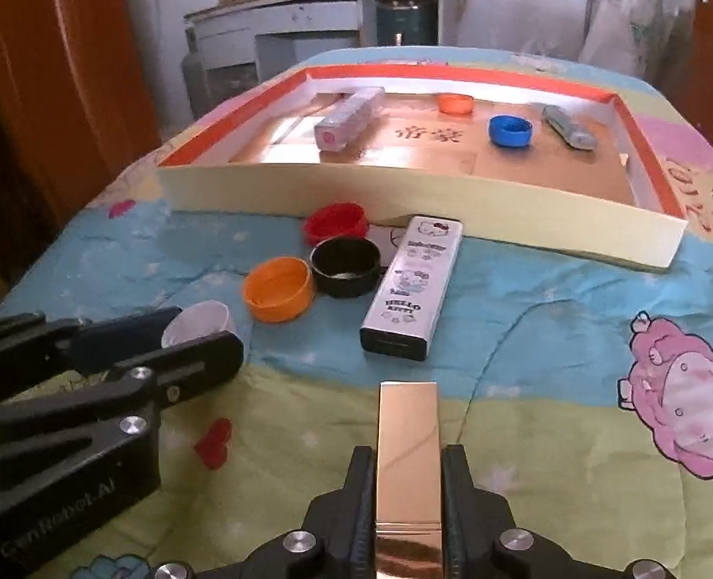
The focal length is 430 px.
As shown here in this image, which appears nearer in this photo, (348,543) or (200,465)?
(348,543)

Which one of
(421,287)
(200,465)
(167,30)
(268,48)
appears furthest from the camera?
(167,30)

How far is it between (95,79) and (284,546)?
0.379 m

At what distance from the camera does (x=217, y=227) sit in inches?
9.32

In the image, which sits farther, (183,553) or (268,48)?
(268,48)

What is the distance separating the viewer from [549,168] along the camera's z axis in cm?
24.4

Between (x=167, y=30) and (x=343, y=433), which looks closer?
(x=343, y=433)

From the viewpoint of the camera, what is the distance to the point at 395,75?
37.0 cm

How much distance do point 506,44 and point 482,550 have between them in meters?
2.157

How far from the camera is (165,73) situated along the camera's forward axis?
2.370 metres

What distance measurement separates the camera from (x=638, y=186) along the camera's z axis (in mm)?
221

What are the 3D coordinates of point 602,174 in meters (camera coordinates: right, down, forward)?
(0.156, -0.080, 0.238)

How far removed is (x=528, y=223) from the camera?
0.185 meters

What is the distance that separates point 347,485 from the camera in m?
0.096

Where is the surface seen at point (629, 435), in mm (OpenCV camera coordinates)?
(91, 47, 115)

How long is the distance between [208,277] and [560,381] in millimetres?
165

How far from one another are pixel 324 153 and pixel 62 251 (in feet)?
0.658

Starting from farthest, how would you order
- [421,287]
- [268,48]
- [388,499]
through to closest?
[268,48] → [421,287] → [388,499]

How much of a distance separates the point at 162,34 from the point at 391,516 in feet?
9.894

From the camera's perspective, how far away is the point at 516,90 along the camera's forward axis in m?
0.337

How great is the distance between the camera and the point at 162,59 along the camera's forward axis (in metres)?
2.312

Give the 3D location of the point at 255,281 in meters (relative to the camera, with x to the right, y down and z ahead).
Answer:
(-0.044, -0.004, 0.183)

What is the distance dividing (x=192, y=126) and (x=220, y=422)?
1.154 feet
